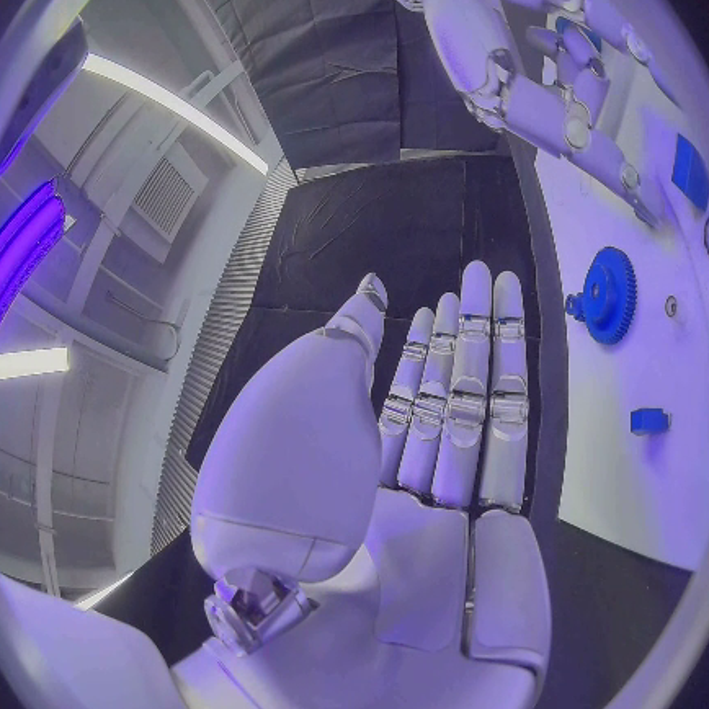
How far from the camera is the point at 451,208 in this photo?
832 mm

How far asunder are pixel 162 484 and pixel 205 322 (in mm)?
1054

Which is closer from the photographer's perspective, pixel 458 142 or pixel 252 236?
pixel 458 142

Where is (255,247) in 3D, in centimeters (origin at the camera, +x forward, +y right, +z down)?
(149.1, -74.0, -64.8)

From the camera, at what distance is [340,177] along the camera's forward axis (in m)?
1.23

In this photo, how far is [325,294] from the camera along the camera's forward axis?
983mm

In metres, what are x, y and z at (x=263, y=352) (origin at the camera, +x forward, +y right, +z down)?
(1.027, -0.444, -0.011)

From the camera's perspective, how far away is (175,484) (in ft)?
3.59

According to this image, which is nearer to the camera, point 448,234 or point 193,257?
point 448,234

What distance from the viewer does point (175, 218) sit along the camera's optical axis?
5.385 ft

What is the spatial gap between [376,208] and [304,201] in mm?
554

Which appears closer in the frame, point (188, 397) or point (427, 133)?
point (427, 133)

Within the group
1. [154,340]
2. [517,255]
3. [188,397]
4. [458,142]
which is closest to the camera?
[517,255]

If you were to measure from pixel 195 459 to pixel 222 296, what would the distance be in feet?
3.21

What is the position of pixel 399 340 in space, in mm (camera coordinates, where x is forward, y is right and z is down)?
(761, 157, -40)

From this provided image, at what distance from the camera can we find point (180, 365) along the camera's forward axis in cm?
143.4

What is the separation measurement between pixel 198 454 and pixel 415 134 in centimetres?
186.4

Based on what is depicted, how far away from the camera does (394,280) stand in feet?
2.80

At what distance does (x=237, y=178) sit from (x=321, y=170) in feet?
3.98

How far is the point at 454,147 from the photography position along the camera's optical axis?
99.8cm

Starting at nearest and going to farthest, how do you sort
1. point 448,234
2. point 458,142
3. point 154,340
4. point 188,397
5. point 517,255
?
point 517,255
point 448,234
point 458,142
point 188,397
point 154,340

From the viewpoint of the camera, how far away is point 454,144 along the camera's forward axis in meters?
0.98

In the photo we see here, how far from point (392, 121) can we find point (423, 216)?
56.7 centimetres
